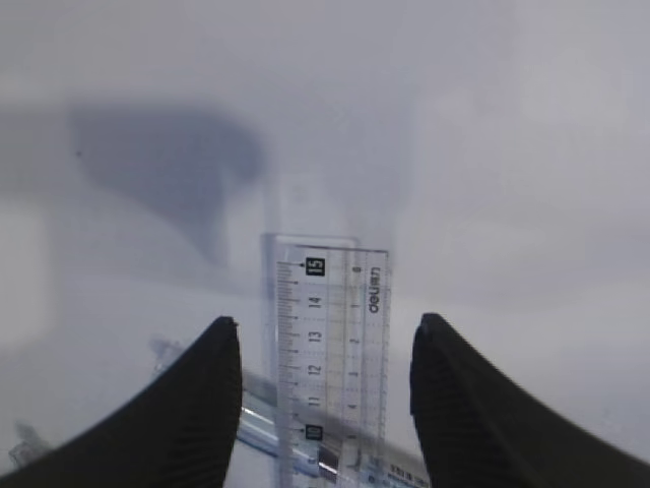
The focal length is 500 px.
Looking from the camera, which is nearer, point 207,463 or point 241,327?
point 207,463

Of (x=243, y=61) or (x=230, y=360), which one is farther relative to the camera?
(x=243, y=61)

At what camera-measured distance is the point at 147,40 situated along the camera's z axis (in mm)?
135

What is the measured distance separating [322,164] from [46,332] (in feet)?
0.328

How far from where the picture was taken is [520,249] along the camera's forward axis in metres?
0.138

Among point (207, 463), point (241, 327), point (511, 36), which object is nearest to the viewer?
point (207, 463)

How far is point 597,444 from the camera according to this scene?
2.71 inches

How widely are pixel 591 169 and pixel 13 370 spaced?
0.181 metres

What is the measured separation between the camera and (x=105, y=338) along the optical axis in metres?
0.153

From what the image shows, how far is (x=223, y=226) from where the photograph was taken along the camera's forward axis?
14.3 centimetres

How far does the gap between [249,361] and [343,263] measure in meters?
0.048

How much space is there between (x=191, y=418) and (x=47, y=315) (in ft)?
0.318

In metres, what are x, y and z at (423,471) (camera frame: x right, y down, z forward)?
(0.029, 0.075, 0.154)

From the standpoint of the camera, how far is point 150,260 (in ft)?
0.483

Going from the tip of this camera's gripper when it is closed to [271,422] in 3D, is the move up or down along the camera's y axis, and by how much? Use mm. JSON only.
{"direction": "down", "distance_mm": 33}

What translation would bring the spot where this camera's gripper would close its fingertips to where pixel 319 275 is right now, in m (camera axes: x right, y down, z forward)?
(-0.001, -0.012, 0.007)

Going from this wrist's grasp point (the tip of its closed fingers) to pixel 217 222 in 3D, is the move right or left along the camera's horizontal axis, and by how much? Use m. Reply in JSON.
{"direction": "left", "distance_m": 0.030}

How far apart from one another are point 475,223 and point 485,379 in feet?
0.192

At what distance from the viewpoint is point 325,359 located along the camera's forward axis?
14.0 centimetres

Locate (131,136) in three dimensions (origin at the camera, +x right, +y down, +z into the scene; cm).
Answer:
(-5.5, -2.5, 14.1)

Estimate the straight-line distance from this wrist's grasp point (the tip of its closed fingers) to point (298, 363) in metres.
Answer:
0.024

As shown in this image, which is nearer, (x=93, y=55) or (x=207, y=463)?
(x=207, y=463)

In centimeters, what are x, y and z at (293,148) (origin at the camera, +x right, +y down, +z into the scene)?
(-0.9, -2.1, 13.8)

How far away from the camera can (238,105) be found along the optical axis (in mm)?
137

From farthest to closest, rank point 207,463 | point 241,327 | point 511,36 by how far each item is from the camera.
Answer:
point 241,327, point 511,36, point 207,463

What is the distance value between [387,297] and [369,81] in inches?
2.37

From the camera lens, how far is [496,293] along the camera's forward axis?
14.1 centimetres
